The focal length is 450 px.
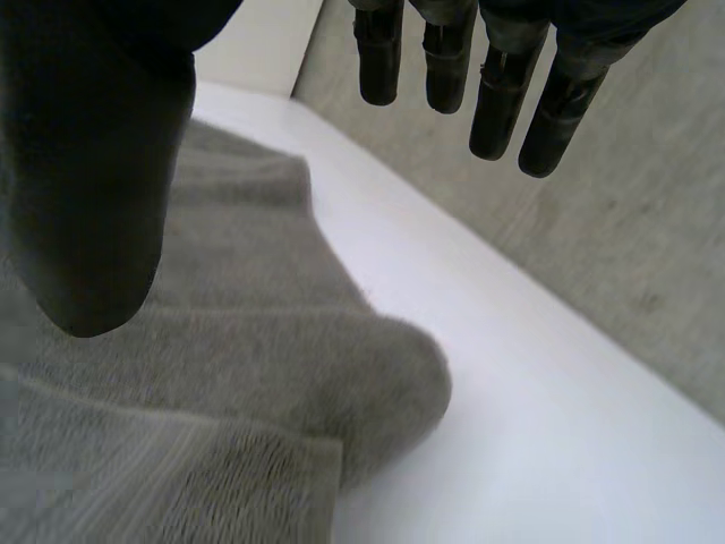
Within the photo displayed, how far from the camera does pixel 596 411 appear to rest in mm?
461

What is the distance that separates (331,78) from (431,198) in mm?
344

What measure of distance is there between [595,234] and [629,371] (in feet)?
0.602

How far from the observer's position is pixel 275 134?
74.2 cm

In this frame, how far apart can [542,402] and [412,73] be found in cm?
58.4

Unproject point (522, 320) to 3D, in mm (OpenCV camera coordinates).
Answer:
(204, 65, 554)

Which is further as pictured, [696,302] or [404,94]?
[404,94]

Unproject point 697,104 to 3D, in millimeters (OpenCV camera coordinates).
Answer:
(396, -191, 517)

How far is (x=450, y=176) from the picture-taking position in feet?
2.445

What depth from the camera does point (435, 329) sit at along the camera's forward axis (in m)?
0.459

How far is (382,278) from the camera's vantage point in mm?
498

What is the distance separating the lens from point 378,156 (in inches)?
33.12

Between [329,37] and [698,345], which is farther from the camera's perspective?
[329,37]

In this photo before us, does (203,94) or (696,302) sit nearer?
(696,302)

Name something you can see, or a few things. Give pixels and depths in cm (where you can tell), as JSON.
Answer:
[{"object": "bare bench", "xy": [511, 432], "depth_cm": 38.6}, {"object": "towel", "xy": [227, 374]}]

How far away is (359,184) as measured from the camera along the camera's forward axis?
706 mm

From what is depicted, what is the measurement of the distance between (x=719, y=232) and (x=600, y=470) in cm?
32.5

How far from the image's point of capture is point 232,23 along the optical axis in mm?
789
